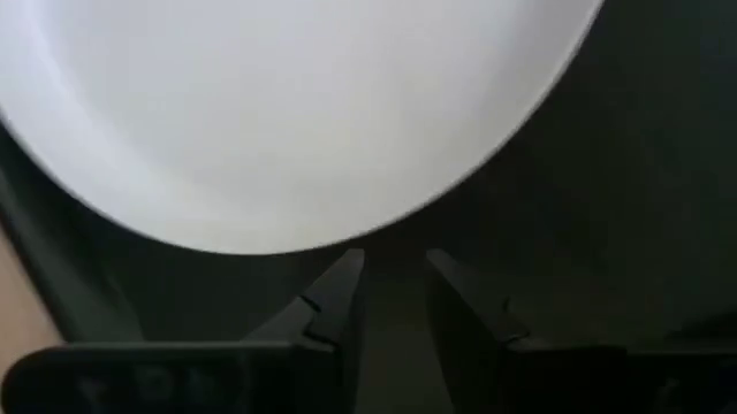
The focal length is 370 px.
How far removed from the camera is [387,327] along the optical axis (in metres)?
0.17

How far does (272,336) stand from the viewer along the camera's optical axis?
60 mm

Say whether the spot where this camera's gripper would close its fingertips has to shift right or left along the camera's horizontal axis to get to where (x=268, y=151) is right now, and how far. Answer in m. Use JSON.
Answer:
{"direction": "left", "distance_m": 0.052}

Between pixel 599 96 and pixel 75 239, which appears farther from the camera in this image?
pixel 75 239

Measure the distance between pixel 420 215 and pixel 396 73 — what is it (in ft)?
0.19

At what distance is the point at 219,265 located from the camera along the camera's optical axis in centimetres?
18.2

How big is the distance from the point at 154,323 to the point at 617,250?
217 mm

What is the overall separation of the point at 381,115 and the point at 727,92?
125 mm

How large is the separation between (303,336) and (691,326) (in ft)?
0.51

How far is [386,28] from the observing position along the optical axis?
5.75 inches

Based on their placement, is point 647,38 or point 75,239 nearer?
point 647,38

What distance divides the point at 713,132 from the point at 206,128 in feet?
0.65

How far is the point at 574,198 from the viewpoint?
0.15 m

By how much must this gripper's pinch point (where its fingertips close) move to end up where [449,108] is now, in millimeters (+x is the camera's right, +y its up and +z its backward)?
(21, 55, -31)

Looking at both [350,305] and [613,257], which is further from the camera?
[613,257]

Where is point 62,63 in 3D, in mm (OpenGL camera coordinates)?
(-145, 69, -177)

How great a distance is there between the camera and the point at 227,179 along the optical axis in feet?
0.53

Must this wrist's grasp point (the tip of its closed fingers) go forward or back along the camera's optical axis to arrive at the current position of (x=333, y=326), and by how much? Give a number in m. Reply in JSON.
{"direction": "back", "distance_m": 0.045}

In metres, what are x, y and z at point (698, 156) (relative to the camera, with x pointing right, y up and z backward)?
(0.122, 0.018, -0.136)

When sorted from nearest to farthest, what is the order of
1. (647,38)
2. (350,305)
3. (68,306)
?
(350,305), (647,38), (68,306)

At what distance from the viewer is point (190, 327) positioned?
189 mm

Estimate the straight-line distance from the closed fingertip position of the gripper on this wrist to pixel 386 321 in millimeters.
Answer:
65

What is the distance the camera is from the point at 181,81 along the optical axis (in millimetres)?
167

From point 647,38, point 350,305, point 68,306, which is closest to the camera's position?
point 350,305

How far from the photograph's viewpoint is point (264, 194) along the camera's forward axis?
0.518ft

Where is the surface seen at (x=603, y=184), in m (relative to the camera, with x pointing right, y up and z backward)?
(0.092, 0.009, -0.143)
